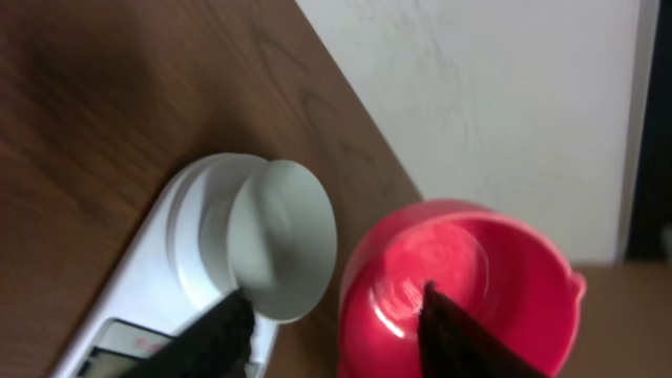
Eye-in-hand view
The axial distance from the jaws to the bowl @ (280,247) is 187 millimetres.
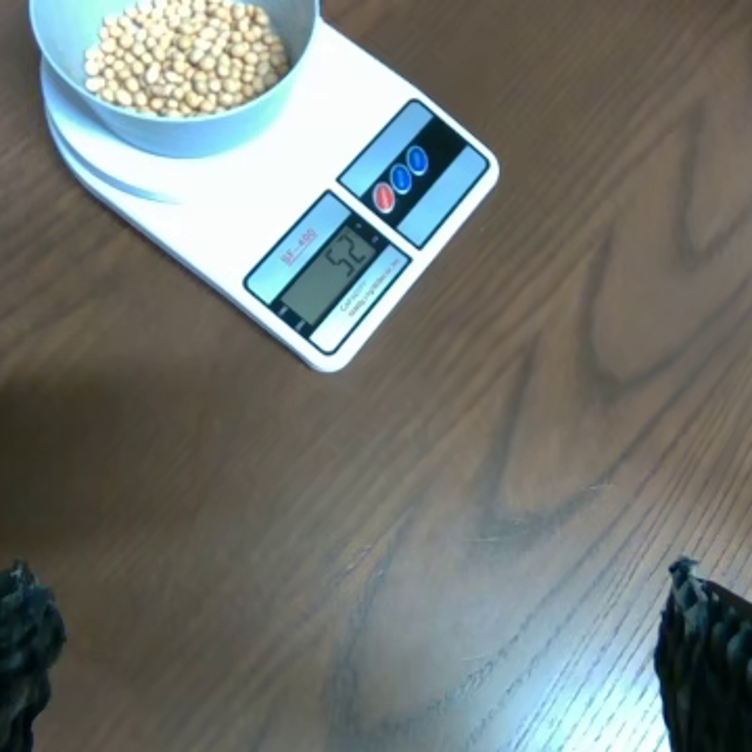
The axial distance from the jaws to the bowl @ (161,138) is 231 millimetres.
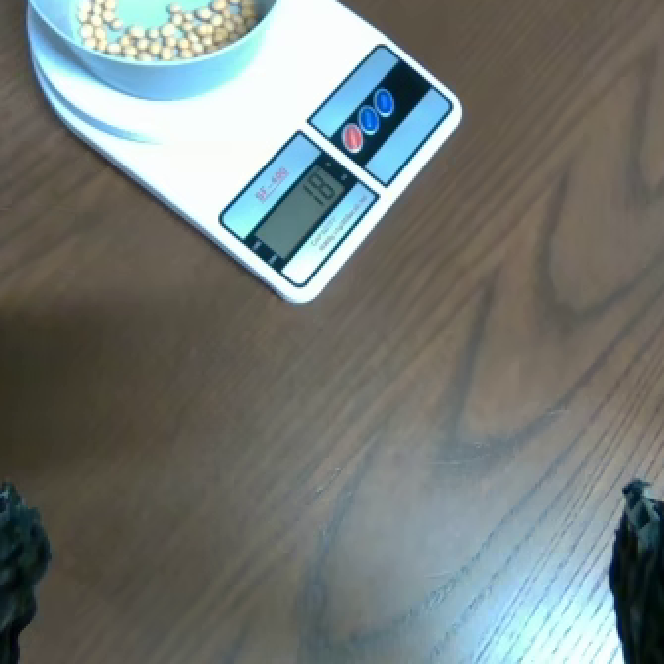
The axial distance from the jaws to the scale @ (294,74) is 296 millimetres.
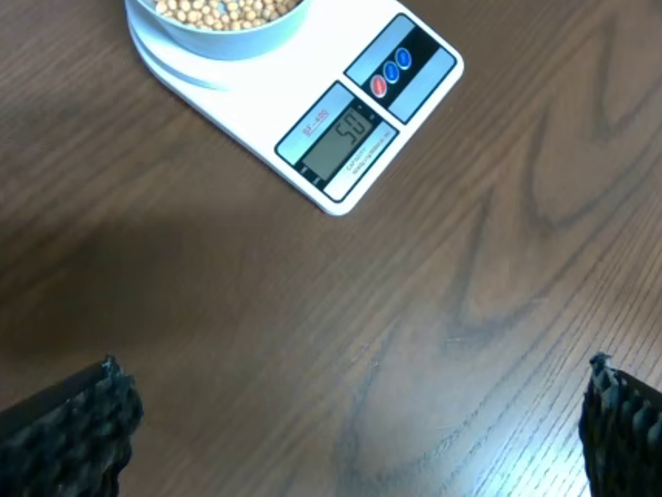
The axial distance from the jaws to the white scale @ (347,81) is 277 millimetres.
